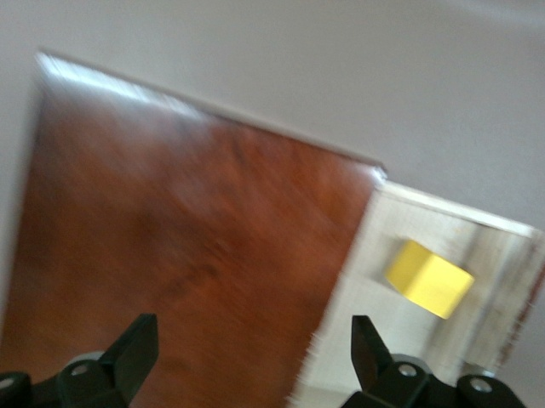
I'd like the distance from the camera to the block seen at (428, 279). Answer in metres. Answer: Roughly 0.305 m.
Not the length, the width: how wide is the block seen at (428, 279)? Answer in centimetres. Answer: About 4.9 cm, judging by the image.
